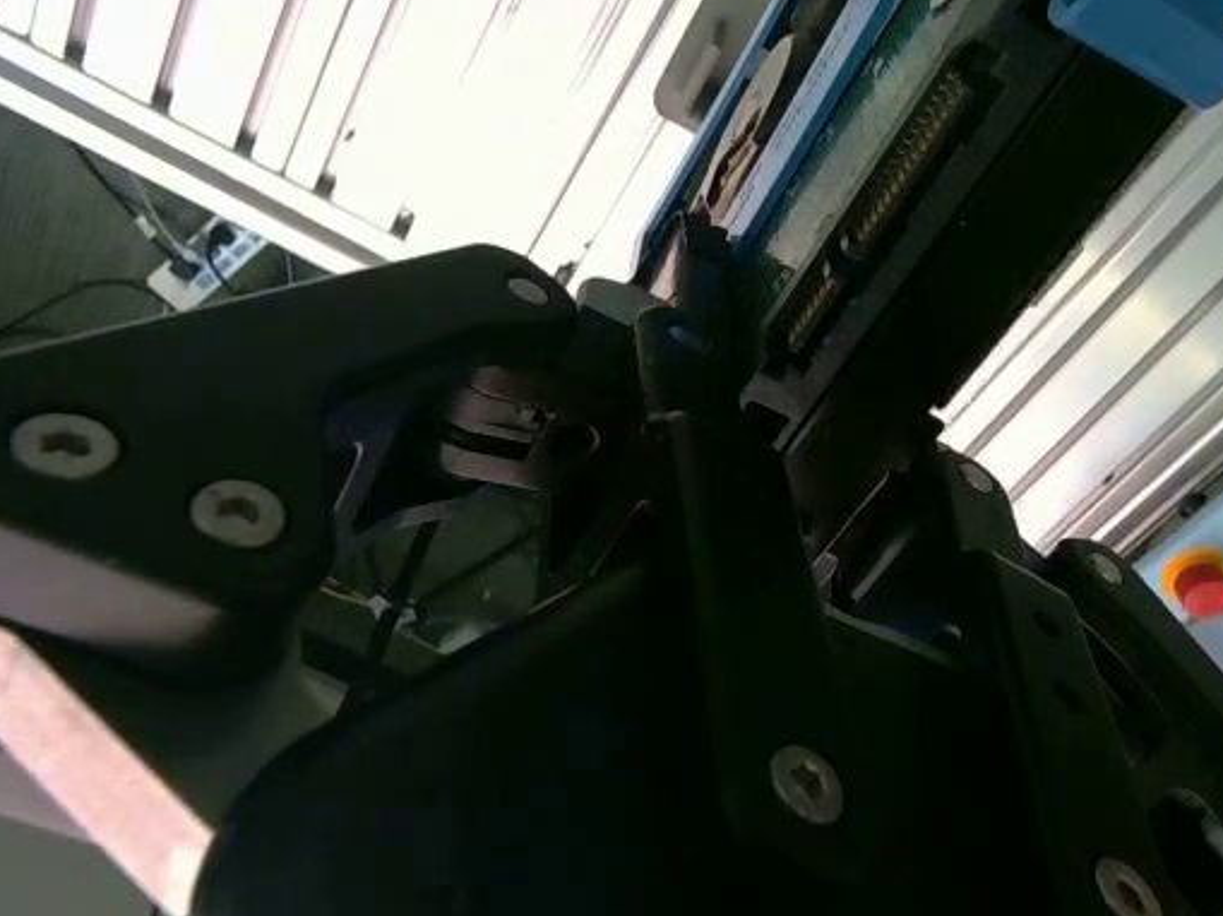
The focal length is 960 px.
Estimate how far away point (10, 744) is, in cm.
6.5
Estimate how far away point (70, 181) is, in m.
1.355
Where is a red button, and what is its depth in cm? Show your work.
Location: (1204, 587)
Endpoints: (1189, 565), (1221, 613)
Size in pixels = √((1221 − 1189)² + (613 − 565)²) = 58 px
Actual size ≈ 3.0 cm
Distance = focal length × actual size ÷ size in pixels = 960 × 3.0 ÷ 58 = 49.7 cm
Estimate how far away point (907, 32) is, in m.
0.128
